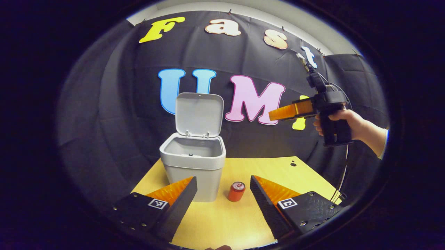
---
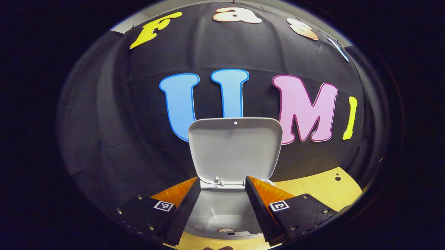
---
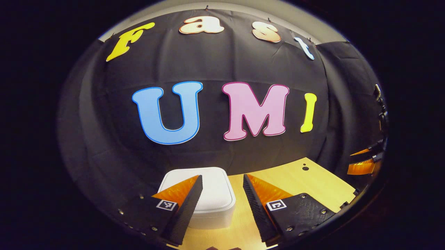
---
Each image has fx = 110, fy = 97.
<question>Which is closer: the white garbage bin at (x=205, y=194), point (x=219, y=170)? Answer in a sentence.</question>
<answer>The white garbage bin at (x=205, y=194) is closer.</answer>
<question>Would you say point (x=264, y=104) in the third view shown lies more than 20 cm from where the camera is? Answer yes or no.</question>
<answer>yes</answer>
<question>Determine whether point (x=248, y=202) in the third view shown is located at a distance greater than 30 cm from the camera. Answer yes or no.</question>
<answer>yes</answer>
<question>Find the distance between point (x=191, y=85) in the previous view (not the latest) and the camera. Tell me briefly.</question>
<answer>Estimated at 37.3 cm.</answer>
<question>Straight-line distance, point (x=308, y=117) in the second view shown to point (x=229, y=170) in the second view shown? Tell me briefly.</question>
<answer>roughly 38.5 cm</answer>
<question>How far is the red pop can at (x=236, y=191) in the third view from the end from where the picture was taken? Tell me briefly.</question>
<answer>37.8 cm or so.</answer>
